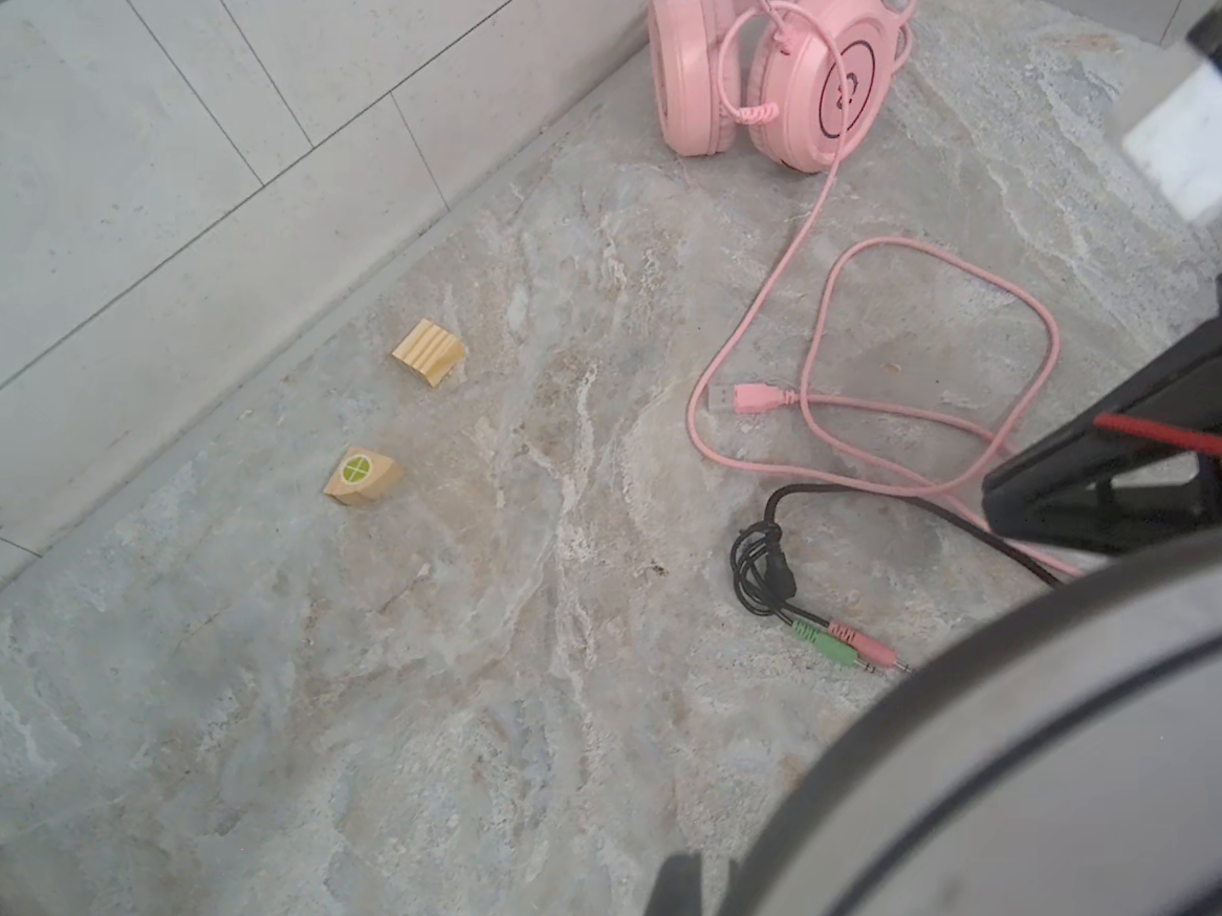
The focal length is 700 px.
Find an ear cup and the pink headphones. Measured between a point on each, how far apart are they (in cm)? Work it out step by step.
Ear cup: pixel (830, 103), depth ≈ 43.3 cm
Pink headphones: pixel (836, 42), depth ≈ 40.1 cm
Gap in the image plane ≈ 1.6 cm
Depth gap = 43.3 − 40.1 = 3.2 cm
Straight-line distance = √(gap in the image plane² + depth gap²) = √(1.6² + 3.2²) = 3.6 cm
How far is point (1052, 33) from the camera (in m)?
0.528
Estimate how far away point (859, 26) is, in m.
0.413
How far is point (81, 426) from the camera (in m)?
0.411
